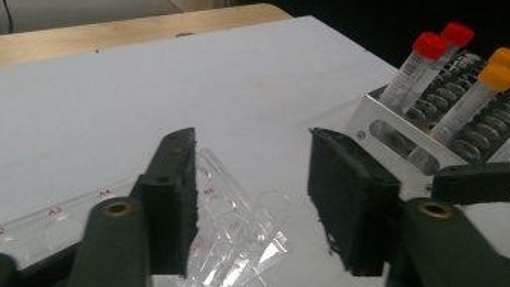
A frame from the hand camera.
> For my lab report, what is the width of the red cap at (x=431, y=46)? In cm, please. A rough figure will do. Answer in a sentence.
The real width of the red cap at (x=431, y=46) is roughly 2 centimetres.
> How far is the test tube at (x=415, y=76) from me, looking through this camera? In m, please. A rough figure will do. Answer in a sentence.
The camera is separated from the test tube at (x=415, y=76) by 0.26 metres.
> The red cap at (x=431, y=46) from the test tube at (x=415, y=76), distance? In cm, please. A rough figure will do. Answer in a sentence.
As the crow flies, the red cap at (x=431, y=46) to the test tube at (x=415, y=76) is 3 centimetres.
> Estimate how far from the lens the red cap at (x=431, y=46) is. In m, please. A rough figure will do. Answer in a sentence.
The red cap at (x=431, y=46) has a depth from the camera of 0.24 metres.
